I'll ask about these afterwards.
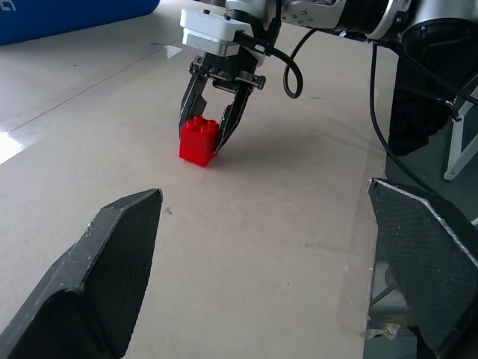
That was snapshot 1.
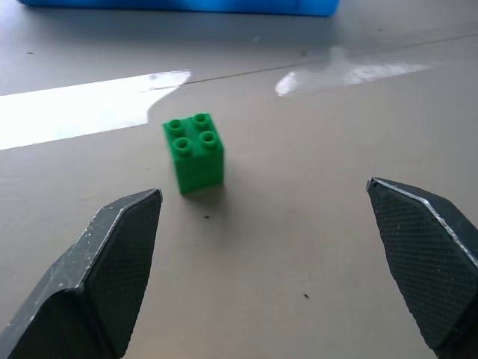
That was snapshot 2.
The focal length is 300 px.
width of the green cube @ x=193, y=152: 2.6 centimeters
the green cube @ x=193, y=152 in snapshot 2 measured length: 4.1 centimeters
